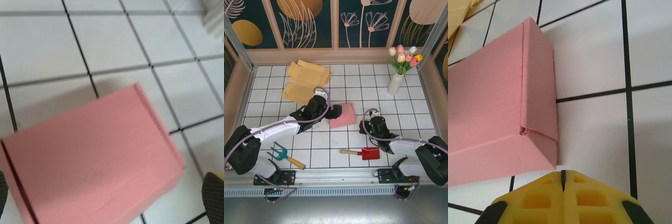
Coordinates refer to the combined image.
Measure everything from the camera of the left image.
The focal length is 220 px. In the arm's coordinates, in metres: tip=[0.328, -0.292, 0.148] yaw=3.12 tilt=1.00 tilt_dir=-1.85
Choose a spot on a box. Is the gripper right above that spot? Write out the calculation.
Box: at (91, 156)
Where the gripper would land: (59, 198)
Offset right in the image ≈ 0.024 m
Offset up in the image ≈ 0.035 m
Image right, in the arm's axes = (cos(yaw), sin(yaw)) = (cos(3.12), sin(3.12)) = (-1.000, 0.022)
Image up, in the arm's axes = (-sin(yaw), cos(yaw)) = (-0.022, -1.000)
Move = offset right × image right + offset up × image up = 0.024 × (-1.000, 0.022) + 0.035 × (-0.022, -1.000) = (-0.025, -0.034) m
Target = tip + move = (0.328, -0.292) + (-0.025, -0.034) = (0.303, -0.326) m
Length of the move = √((-0.025)² + (-0.034)²) = 0.042 m
Lined up (within 0.02 m)? 0.042 ≥ 0.02, so no
